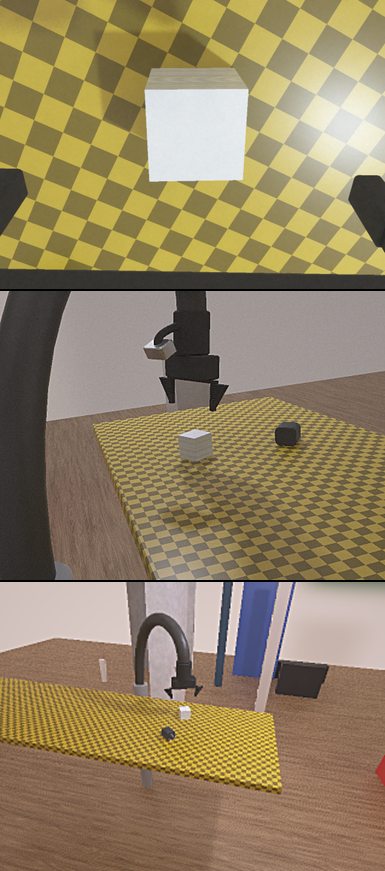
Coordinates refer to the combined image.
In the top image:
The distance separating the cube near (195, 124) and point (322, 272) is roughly 171 millimeters.
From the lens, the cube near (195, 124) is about 168 millimeters away.
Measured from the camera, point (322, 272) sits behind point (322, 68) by 60 millimeters.
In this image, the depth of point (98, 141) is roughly 220 millimeters.
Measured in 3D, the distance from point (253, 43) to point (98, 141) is 107 millimeters.
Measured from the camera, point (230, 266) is 262 millimeters away.
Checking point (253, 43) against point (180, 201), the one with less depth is point (253, 43).
